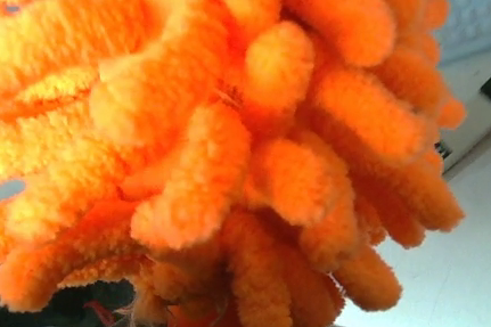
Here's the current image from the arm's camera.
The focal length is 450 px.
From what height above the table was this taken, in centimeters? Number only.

38.6

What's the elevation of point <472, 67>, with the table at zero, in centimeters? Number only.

0.0

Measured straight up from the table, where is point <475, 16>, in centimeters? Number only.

1.5

